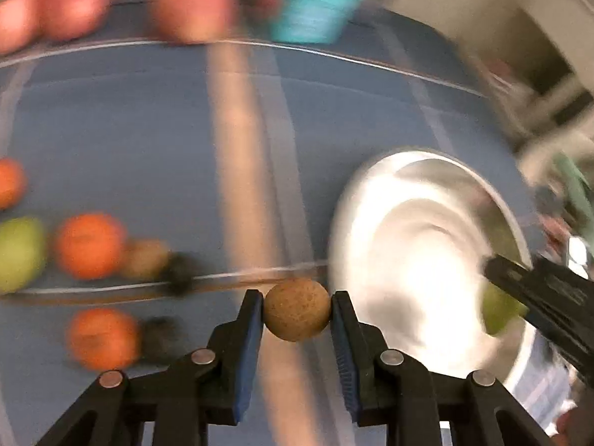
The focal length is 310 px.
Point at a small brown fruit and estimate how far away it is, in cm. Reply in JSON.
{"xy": [297, 306], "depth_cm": 11.1}
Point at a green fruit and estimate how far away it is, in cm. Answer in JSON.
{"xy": [498, 308], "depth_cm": 17.3}
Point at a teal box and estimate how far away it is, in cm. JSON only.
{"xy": [317, 5], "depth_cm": 25.7}
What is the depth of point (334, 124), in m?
0.268
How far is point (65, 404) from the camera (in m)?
0.127
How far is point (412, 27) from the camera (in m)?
0.433
